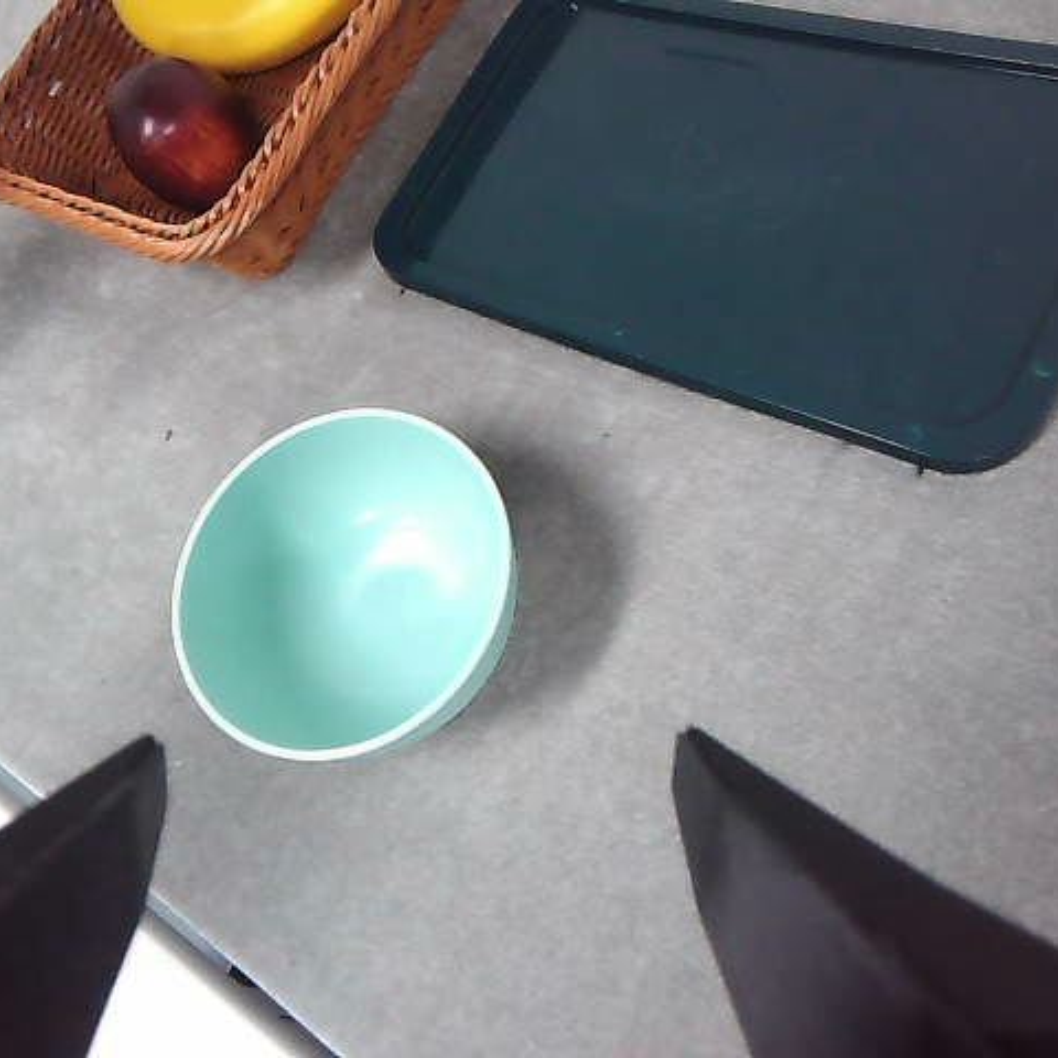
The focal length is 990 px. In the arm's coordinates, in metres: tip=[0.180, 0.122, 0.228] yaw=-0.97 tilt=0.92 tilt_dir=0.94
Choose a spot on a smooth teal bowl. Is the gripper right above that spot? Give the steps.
Smooth teal bowl: pixel (347, 583)
Going straight down, the gripper lands at: (699, 929)
Offset right in the picture ≈ -0.115 m
Offset up in the picture ≈ 0.124 m
Picture right, in the arm's axes = (cos(yaw), sin(yaw)) = (cos(-0.97), sin(-0.97)) = (0.565, -0.825)
Picture up, in the arm's axes = (-sin(yaw), cos(yaw)) = (0.825, 0.565)
Move = offset right × picture right + offset up × picture up = -0.115 × (0.565, -0.825) + 0.124 × (0.825, 0.565) = (0.037, 0.165) m
Target = tip + move = (0.180, 0.122) + (0.037, 0.165) = (0.217, 0.287) m
Distance to move = √(0.037² + 0.165²) = 0.169 m
Lined up (within 0.02 m)? 0.169 ≥ 0.02, so no
